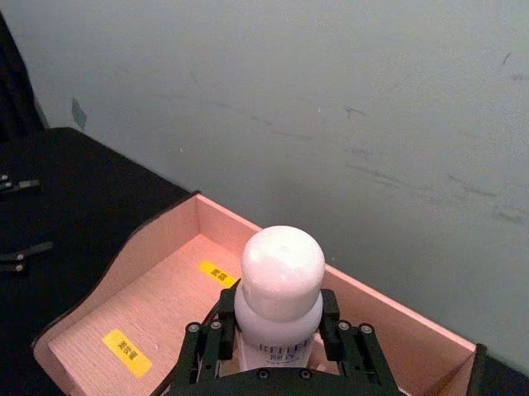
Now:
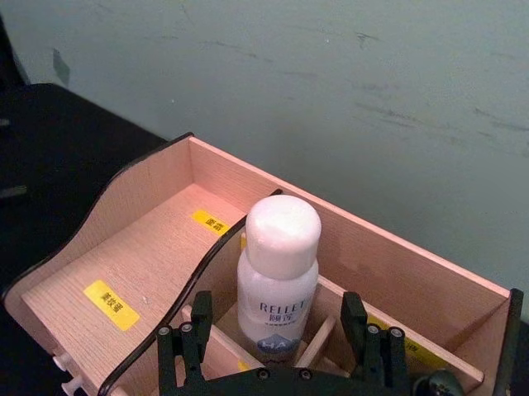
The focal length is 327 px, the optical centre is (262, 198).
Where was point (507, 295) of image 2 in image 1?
[473, 349]
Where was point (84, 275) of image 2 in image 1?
[103, 324]
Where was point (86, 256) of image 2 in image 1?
[104, 305]
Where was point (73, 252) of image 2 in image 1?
[93, 303]
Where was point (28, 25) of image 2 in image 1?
[51, 77]
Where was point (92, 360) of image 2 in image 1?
out of view
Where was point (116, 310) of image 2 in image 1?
[131, 358]
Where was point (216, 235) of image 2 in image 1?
[221, 285]
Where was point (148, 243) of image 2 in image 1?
[159, 293]
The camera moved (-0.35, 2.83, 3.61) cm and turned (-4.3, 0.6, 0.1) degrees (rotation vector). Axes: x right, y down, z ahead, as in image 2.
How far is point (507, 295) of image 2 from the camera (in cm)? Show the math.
In image 1: (473, 349)
Lens distortion: small
Corrected for the turn = (473, 349) rotated by (4.3, -0.6, -0.1) degrees = (462, 319)
Shift in x = 462 − 507 = -45 px
Pixels from centre = 462 − 262 = 200 px
Depth = (focal length × move right − pixels from centre × move ahead) / shift = (327 × (-0.35) − 200 × 3.61) / (-45) = (-114.45 − 722) / (-45) = -836.45 / (-45) = 18.6 cm
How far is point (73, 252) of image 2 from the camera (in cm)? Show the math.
In image 1: (93, 303)
Lens distortion: small
Corrected for the turn = (93, 303) rotated by (4.3, -0.6, -0.1) degrees = (92, 277)
Shift in y = 277 − 252 = 25 px
Pixels from centre = 277 − 198 = 79 px
Depth = (focal length × move down − pixels from centre × move ahead) / shift = (327 × 2.83 − 79 × 3.61) / 25 = (925.41 − 285.19) / 25 = 640.22 / 25 = 25.6 cm
